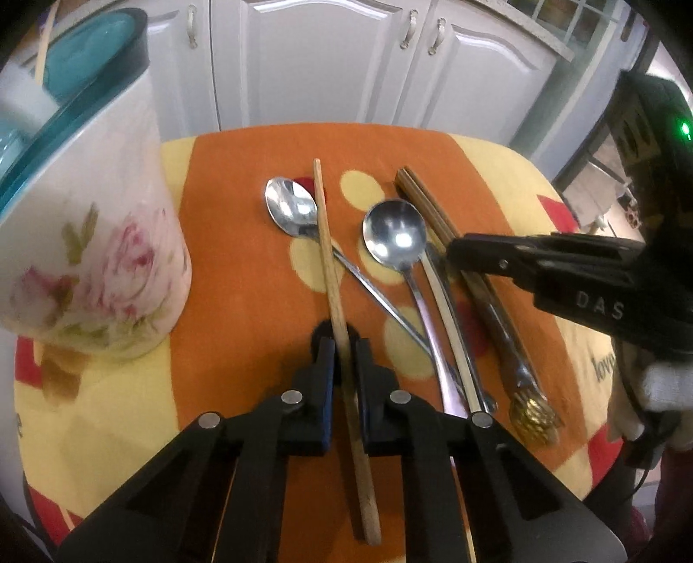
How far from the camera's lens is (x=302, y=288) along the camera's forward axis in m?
0.143

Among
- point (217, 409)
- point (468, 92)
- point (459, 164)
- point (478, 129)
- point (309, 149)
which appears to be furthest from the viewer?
point (478, 129)

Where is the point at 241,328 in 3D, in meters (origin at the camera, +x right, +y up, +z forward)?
(-0.052, -0.023, 0.128)

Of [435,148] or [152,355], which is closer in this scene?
[152,355]

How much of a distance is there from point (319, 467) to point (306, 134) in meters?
0.244

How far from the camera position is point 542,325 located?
0.155 metres

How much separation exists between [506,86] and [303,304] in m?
0.829

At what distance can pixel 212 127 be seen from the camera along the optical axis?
52.1 cm

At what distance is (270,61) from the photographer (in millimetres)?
405

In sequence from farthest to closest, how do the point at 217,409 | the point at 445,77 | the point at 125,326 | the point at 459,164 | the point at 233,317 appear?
1. the point at 445,77
2. the point at 459,164
3. the point at 233,317
4. the point at 217,409
5. the point at 125,326

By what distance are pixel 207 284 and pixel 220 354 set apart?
4.1 centimetres

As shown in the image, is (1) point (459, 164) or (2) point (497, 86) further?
(2) point (497, 86)

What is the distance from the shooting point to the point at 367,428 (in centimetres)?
7.0

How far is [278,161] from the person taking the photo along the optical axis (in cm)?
18.8

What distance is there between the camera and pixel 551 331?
154mm

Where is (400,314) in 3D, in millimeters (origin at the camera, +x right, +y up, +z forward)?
(32, -17, 143)

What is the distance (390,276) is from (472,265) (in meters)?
0.049

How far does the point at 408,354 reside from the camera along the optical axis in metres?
0.134

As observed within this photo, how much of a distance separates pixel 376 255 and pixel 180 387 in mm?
130

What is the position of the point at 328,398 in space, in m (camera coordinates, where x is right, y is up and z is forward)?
(-0.005, -0.037, 0.081)

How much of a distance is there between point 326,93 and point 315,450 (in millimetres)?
667

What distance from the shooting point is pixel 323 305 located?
140 millimetres

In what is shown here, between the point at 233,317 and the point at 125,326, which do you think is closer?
the point at 125,326
